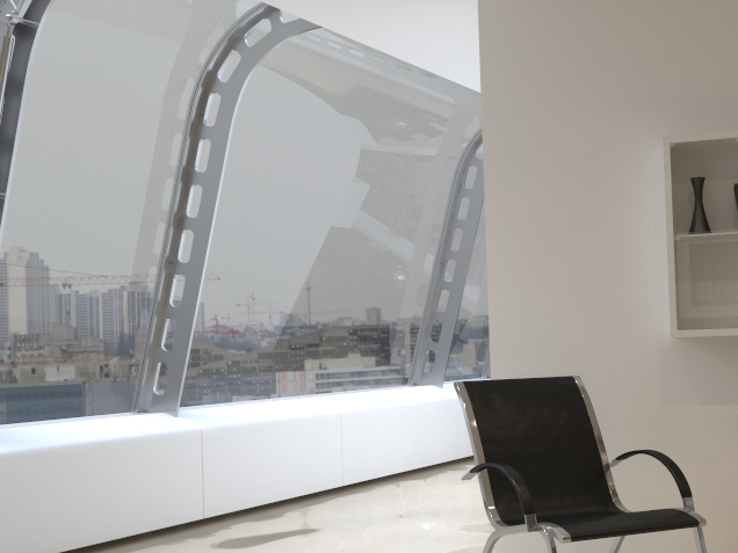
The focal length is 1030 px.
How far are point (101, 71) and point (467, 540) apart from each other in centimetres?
340

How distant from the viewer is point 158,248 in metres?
6.72

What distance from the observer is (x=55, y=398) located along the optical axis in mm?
6299

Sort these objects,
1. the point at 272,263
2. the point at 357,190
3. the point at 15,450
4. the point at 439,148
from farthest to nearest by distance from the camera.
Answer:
the point at 439,148 → the point at 357,190 → the point at 272,263 → the point at 15,450

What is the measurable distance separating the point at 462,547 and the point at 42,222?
2981mm

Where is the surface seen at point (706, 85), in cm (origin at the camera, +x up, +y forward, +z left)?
(90, 478, -158)

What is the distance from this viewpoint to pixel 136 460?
20.2ft

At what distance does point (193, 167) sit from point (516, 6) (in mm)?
2538

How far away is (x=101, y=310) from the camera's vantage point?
6443 millimetres

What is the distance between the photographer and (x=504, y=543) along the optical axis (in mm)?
4998

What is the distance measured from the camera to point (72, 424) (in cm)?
611

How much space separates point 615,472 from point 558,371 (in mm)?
552

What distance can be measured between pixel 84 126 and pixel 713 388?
3.76m

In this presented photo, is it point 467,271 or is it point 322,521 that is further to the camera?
point 467,271

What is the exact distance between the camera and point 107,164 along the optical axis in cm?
623

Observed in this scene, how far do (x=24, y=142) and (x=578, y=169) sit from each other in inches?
118

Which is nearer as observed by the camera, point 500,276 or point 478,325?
point 500,276

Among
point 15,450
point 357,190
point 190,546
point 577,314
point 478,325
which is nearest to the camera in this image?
point 577,314

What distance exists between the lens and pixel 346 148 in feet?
26.6

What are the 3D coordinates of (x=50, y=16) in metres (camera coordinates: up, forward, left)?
(1.38, 5.63, 1.68)

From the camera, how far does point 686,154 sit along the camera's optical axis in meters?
4.63

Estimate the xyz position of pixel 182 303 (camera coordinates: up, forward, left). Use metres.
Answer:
(-0.18, 6.74, 1.20)

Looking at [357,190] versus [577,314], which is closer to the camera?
[577,314]
